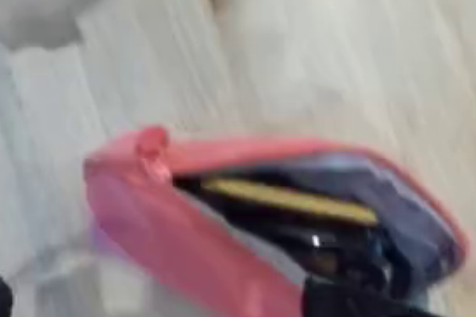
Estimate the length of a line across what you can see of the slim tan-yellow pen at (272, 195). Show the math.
Physical size ≈ 10.6 cm
Opposite edges: (207, 182), (376, 218)
Size in pixels = sqrt((376 - 207)^2 + (218 - 182)^2) = 173 px
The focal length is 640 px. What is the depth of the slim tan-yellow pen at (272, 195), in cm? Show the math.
Depth = focal length * physical size / size in pixels = 640 * 10.6 / 173 = 39.2 cm
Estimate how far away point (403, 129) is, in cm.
42.0
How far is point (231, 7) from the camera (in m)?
0.414
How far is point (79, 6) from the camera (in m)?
0.414
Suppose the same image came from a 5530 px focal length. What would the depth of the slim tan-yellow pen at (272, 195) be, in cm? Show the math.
Depth = focal length * physical size / size in pixels = 5530 * 10.6 / 173 = 338.8 cm
